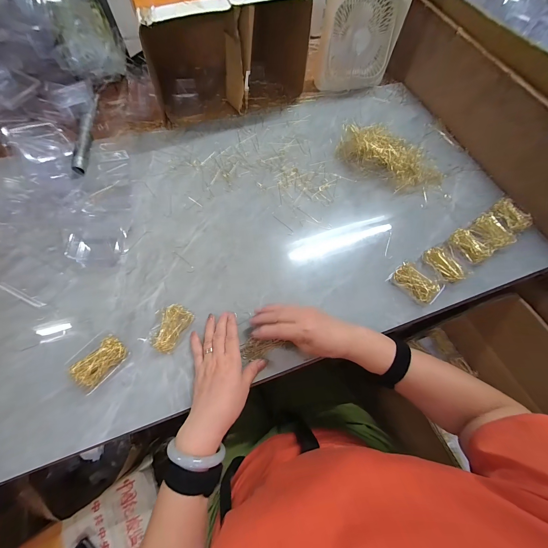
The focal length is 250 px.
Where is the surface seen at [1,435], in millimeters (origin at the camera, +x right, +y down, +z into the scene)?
(-369, 219, 334)

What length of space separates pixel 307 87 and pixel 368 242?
0.53 metres

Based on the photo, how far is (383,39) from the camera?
655 millimetres

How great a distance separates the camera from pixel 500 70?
507 mm

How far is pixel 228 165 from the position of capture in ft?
1.79

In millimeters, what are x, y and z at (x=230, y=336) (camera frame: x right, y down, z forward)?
(-64, 92, 363)

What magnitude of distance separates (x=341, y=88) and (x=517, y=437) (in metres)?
0.82

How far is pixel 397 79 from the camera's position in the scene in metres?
0.75

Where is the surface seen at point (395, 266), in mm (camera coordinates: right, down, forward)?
(223, -13, 454)

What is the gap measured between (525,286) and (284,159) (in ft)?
2.12

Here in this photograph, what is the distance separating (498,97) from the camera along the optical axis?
52.5cm

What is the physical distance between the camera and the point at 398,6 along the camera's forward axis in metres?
0.59

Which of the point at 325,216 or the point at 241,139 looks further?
the point at 241,139

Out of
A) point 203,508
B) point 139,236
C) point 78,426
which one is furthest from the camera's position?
point 139,236

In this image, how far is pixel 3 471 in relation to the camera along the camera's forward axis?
1.030ft

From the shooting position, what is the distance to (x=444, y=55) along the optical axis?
0.61 m

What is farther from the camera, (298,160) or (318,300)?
(298,160)

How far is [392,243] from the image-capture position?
1.588 feet

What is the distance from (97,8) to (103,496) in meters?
1.10

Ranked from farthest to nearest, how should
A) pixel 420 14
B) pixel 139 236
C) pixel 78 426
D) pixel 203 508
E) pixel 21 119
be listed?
pixel 420 14, pixel 21 119, pixel 139 236, pixel 78 426, pixel 203 508

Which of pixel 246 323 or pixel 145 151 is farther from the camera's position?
pixel 145 151

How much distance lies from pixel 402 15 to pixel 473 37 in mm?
171

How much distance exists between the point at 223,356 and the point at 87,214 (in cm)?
38.2
